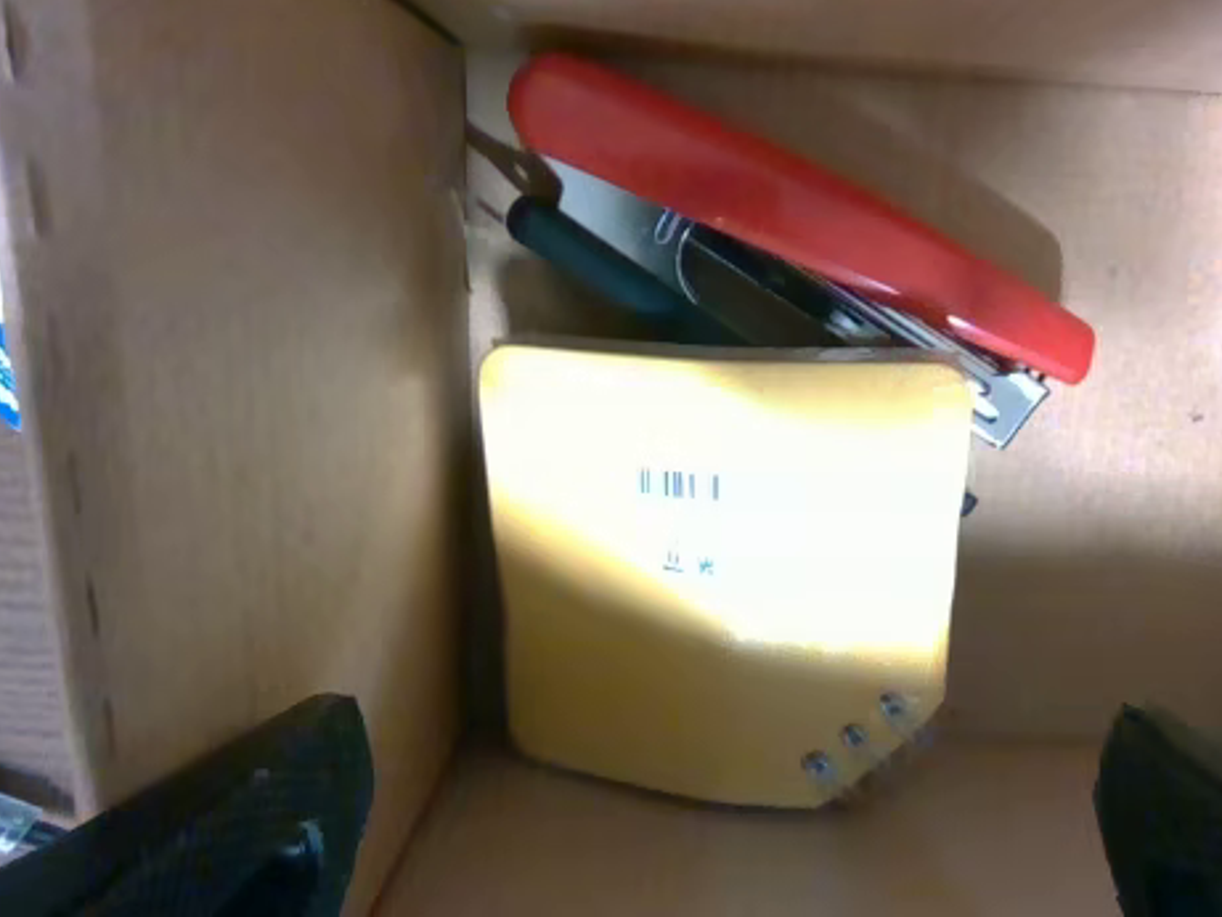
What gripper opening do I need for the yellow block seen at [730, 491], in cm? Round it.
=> Around 8cm, I'd say.
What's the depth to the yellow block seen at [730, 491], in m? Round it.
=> Maybe 0.14m.
